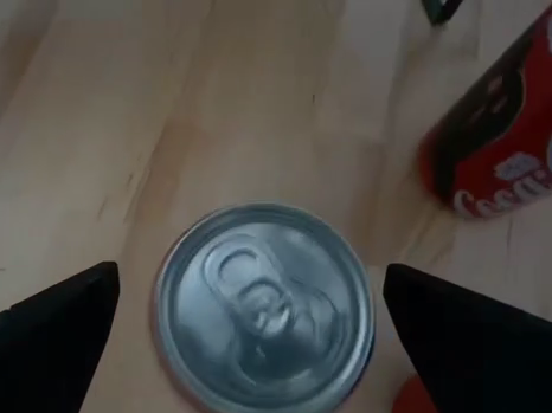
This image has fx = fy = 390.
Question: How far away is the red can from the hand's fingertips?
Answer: Approximately 5.3 inches

